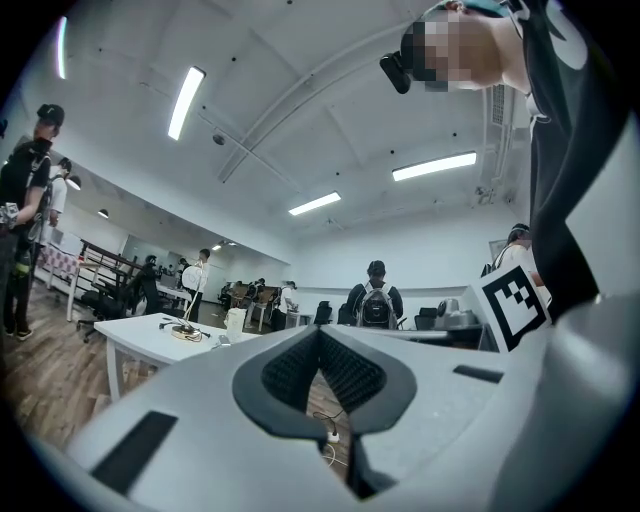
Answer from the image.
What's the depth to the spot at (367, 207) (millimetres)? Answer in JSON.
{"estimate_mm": 3470}
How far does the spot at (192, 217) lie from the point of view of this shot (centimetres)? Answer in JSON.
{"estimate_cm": 255.5}
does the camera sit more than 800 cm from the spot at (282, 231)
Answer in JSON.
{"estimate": false}
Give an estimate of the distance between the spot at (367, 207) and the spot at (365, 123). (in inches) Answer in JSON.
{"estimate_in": 77.0}
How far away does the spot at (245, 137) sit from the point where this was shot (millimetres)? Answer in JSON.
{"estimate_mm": 2044}
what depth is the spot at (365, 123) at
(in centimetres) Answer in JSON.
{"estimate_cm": 176.0}
